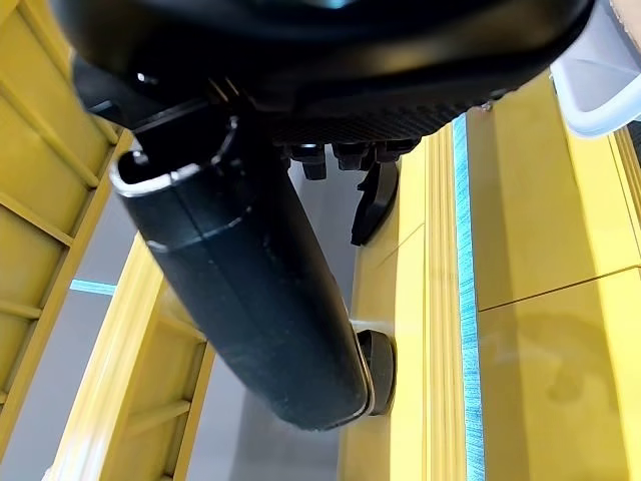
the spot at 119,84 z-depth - 4.8 centimetres
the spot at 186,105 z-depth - 5.0 centimetres
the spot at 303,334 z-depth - 7.0 centimetres
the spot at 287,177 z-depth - 6.5 centimetres
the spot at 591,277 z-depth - 55.9 centimetres
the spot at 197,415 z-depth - 62.0 centimetres
